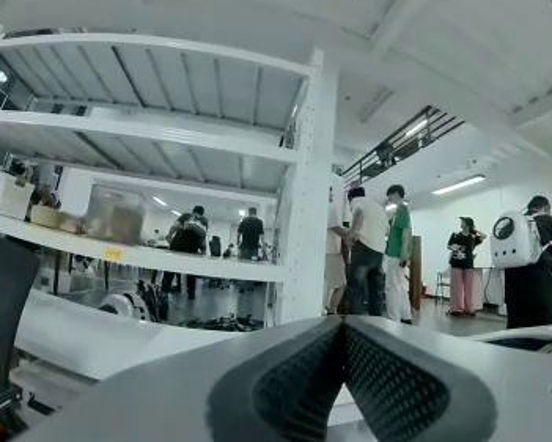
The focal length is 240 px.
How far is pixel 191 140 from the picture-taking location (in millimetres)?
799

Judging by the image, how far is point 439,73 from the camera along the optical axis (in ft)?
5.348

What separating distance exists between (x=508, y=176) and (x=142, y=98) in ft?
15.460

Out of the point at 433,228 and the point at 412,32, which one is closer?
the point at 412,32

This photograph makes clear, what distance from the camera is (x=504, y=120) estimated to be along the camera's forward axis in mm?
1745

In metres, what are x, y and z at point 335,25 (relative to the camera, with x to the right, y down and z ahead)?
(0.393, -1.569, 1.511)

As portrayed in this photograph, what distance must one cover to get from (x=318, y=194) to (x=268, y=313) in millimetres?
708

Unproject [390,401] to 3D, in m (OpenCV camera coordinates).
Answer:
(0.037, 0.067, 0.068)

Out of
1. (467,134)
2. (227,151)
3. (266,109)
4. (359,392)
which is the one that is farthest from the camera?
(467,134)

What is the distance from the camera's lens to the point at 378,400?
0.247 feet

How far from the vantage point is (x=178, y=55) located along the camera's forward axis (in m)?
0.917

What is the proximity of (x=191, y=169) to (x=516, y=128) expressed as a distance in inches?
128.02

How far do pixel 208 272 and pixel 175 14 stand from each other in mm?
1887

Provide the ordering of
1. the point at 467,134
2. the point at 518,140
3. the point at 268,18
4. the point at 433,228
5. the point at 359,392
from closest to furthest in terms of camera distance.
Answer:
1. the point at 359,392
2. the point at 268,18
3. the point at 518,140
4. the point at 467,134
5. the point at 433,228

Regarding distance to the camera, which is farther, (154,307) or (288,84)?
(154,307)

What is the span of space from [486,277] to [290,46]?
4.004 metres

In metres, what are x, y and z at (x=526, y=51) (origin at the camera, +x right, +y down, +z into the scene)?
(2.012, -1.463, 0.981)

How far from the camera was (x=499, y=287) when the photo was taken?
8.015 feet

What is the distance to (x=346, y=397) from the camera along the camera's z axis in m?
0.231

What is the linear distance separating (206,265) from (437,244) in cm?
469.9

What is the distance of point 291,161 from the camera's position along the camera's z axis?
829mm

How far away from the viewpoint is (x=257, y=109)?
126.8cm

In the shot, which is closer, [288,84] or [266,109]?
[288,84]
